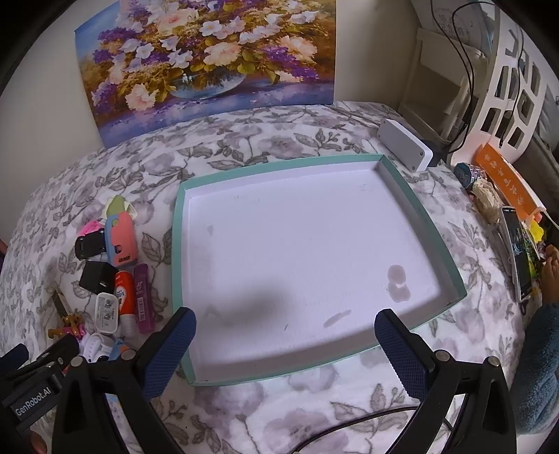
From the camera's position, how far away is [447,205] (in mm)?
274

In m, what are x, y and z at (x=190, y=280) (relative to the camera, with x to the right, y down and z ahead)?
(-0.099, 0.037, 0.212)

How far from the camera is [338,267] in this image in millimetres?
220

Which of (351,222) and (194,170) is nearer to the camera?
(351,222)

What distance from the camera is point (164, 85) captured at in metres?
0.316

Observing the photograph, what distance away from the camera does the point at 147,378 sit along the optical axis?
0.056 m

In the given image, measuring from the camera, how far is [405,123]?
41.1 cm

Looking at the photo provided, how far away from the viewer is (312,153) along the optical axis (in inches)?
12.62

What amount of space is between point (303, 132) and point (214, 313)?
32.7 cm

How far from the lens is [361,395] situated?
156 mm

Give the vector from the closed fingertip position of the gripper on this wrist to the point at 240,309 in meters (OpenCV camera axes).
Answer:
(-0.043, 0.025, 0.069)

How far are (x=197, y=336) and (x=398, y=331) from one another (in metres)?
0.177

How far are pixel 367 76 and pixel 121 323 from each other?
72.5cm

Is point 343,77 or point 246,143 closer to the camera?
point 246,143

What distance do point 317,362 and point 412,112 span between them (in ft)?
2.156

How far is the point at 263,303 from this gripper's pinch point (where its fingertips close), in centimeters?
7.7

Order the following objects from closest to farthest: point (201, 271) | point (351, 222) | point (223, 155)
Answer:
point (201, 271) < point (351, 222) < point (223, 155)

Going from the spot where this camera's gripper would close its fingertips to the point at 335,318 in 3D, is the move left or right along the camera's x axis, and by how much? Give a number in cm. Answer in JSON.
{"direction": "right", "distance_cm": 4.9}

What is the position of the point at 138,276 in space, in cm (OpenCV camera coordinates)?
(-16.7, 3.5, 20.4)

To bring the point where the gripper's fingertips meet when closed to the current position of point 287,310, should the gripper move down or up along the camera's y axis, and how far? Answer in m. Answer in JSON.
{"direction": "down", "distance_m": 0.025}

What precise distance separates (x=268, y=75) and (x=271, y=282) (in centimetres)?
42.6

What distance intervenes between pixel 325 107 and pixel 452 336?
19.76 inches

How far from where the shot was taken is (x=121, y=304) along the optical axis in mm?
177

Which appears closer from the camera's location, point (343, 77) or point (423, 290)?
point (423, 290)

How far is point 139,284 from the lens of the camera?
20.0 centimetres

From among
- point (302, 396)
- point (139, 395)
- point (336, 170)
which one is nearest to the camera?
point (139, 395)

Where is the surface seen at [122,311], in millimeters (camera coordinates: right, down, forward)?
(-173, 71, 175)
